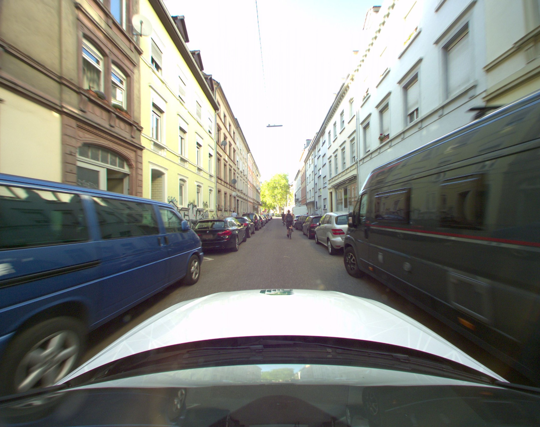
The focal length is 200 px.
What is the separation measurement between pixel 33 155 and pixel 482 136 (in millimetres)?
8514

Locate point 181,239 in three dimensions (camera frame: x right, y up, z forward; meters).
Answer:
(-1.86, -0.53, 4.10)

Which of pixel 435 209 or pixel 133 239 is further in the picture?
pixel 133 239

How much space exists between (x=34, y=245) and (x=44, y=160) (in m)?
5.56

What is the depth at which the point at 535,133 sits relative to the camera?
4.52 feet

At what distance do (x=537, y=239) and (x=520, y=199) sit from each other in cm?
29

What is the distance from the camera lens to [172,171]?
11.8 meters

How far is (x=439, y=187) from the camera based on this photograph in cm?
217

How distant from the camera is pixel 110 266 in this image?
2.37m

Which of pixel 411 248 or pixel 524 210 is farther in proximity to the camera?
pixel 411 248

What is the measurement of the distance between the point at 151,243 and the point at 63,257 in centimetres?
124

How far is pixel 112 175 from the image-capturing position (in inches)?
339

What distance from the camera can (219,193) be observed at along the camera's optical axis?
21.7 m

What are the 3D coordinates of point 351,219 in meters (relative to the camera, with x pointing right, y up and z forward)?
(1.83, -0.15, 4.75)

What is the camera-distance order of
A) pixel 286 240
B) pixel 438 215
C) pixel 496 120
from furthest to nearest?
pixel 286 240 > pixel 438 215 > pixel 496 120

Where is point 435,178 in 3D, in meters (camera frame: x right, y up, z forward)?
(1.78, 0.36, 2.23)

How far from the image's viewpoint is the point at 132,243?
274cm

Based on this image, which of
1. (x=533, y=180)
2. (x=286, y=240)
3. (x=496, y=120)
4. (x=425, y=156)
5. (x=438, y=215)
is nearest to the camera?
(x=533, y=180)

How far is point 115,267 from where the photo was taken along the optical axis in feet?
7.97

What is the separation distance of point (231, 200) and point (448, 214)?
2587cm

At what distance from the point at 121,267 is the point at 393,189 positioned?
3852 mm

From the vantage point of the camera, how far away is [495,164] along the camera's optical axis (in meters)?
1.60
